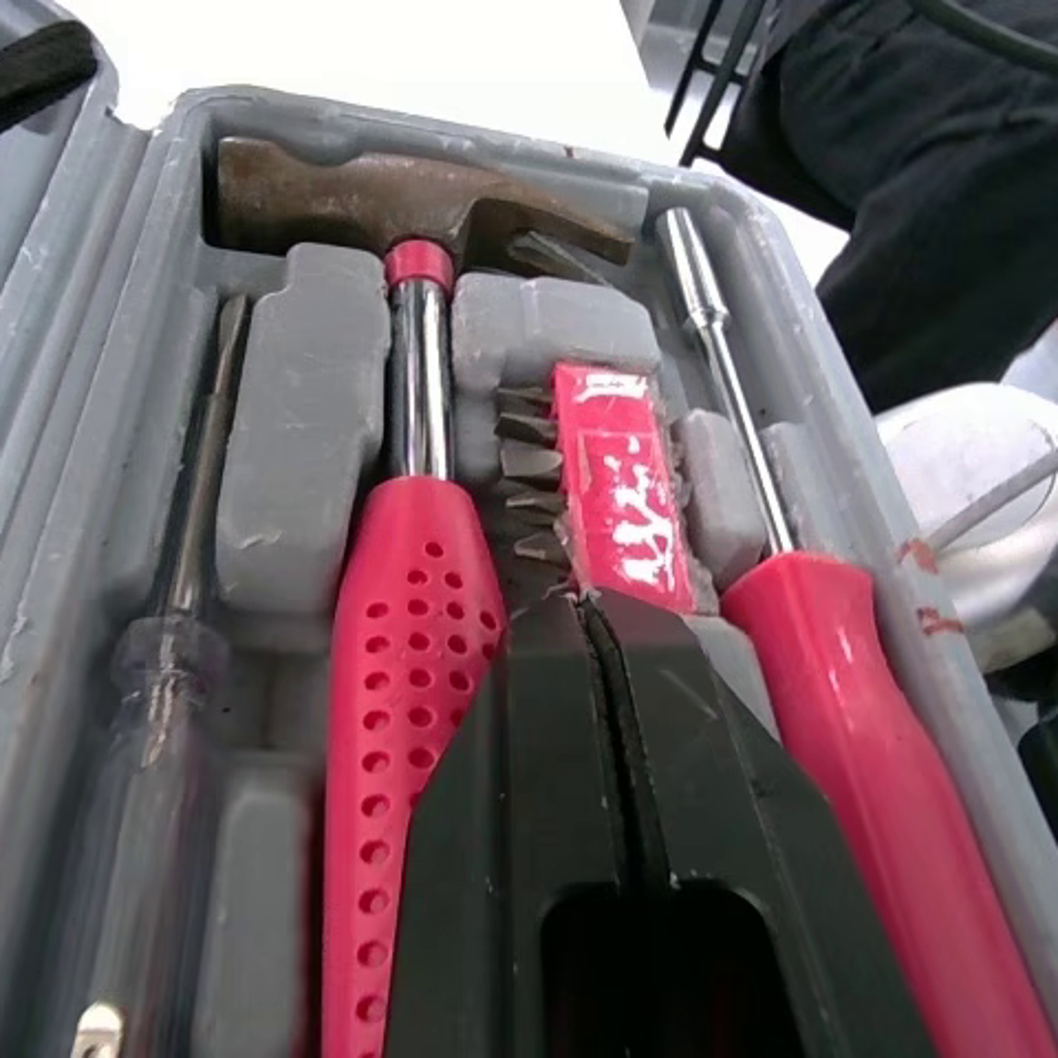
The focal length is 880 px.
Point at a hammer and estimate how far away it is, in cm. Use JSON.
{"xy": [373, 203], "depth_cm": 14.5}
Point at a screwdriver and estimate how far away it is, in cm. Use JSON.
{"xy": [803, 607], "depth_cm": 11.5}
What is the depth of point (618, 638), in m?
0.084
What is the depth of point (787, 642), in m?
0.114
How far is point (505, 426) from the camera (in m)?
0.126
